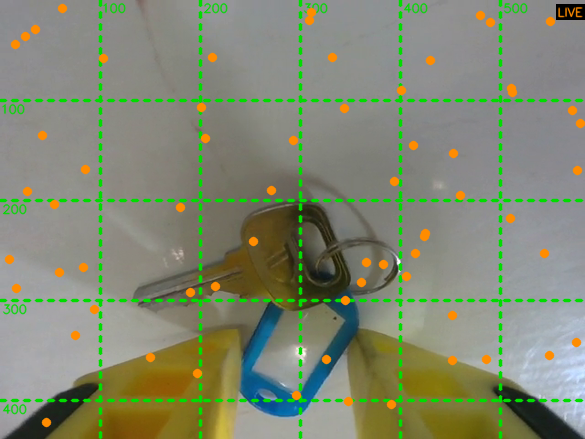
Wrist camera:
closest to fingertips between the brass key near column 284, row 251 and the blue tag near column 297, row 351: The blue tag.
